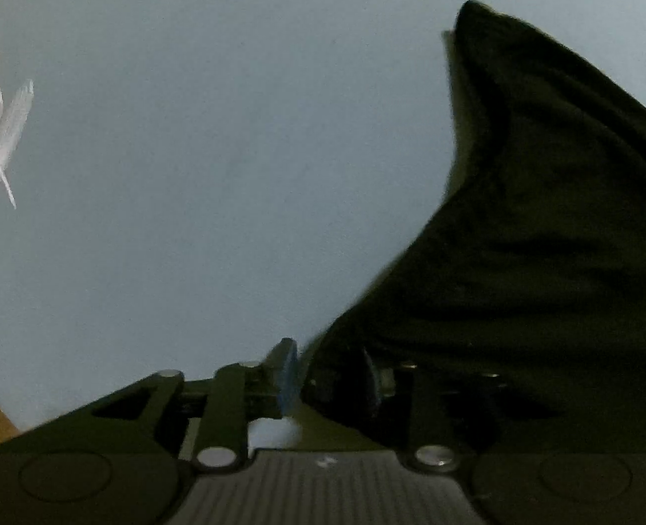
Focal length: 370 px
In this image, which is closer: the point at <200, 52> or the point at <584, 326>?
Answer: The point at <584, 326>
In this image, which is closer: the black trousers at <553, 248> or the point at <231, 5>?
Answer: The black trousers at <553, 248>
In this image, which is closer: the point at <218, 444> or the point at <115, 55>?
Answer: The point at <218, 444>
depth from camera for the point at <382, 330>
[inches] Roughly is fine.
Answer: 6 inches
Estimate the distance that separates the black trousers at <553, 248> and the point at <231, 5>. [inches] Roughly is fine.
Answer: 11 inches
